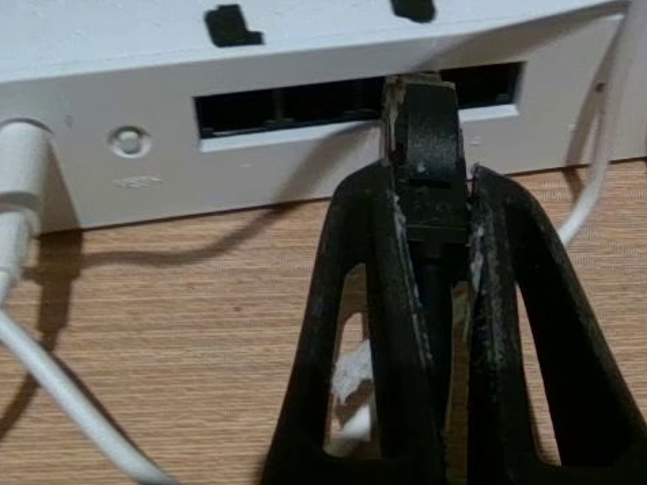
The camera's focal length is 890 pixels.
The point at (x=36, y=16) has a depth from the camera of 0.157 m.
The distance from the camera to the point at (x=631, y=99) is 0.169 m.
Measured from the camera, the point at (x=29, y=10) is 0.158 m away.
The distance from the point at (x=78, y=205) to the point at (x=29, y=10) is 0.036 m.
